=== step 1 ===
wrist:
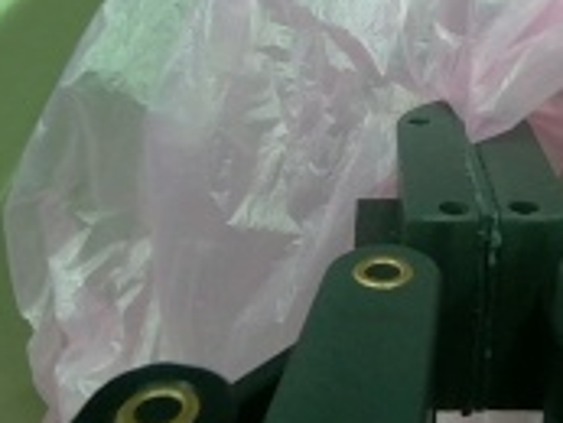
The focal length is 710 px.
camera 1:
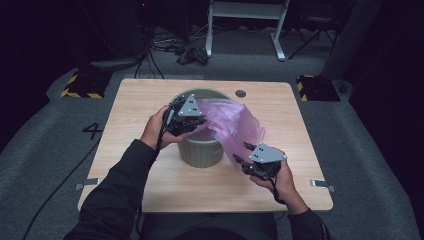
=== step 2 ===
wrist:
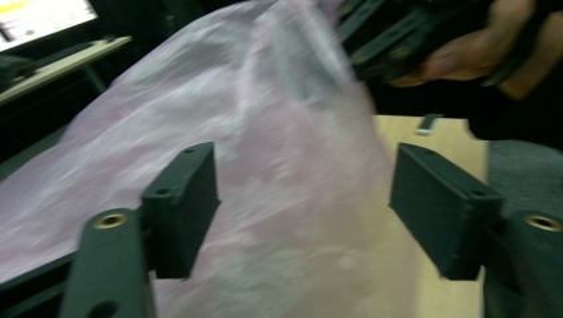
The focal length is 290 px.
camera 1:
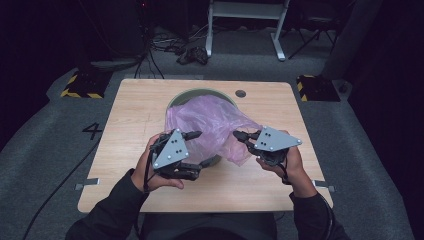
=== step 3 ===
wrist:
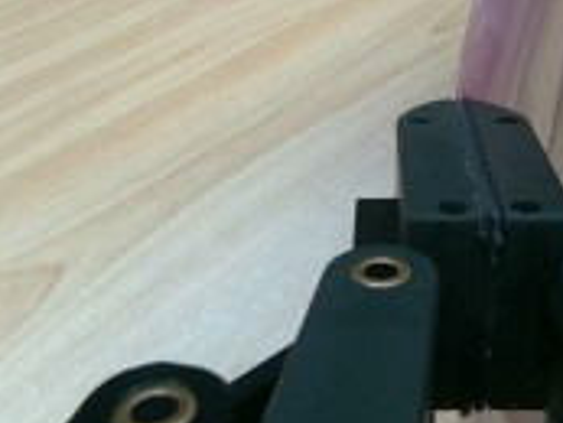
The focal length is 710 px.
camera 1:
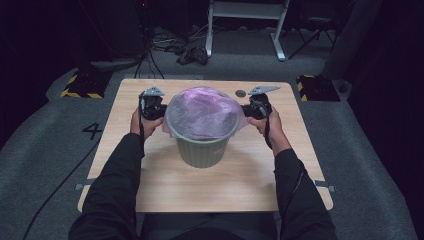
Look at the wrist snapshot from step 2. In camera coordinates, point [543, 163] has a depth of 45 inches.
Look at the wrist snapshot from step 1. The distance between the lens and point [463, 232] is 3 inches.
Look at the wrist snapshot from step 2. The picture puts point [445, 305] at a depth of 11 inches.
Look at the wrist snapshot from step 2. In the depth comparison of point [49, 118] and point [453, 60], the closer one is point [453, 60].
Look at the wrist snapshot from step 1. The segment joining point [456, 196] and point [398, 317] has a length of 1 inch.
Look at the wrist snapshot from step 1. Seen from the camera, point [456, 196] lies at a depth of 3 inches.
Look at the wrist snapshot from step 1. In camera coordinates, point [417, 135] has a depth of 4 inches.
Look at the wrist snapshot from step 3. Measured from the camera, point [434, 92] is 11 inches away.
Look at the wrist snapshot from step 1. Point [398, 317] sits 3 inches from the camera.
